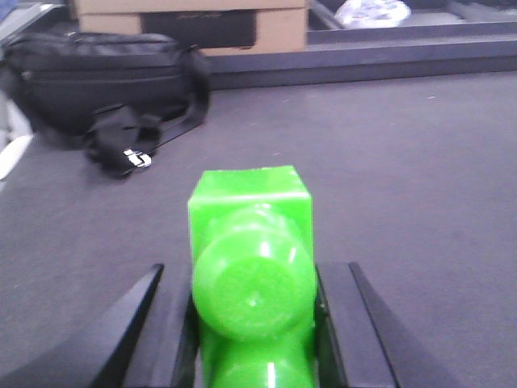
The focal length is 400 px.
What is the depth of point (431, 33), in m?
1.124
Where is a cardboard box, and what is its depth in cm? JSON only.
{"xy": [224, 27], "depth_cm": 82.1}
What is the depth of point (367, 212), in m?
0.542
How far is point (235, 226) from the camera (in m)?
0.092
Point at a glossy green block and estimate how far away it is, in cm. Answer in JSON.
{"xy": [254, 278], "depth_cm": 8.4}
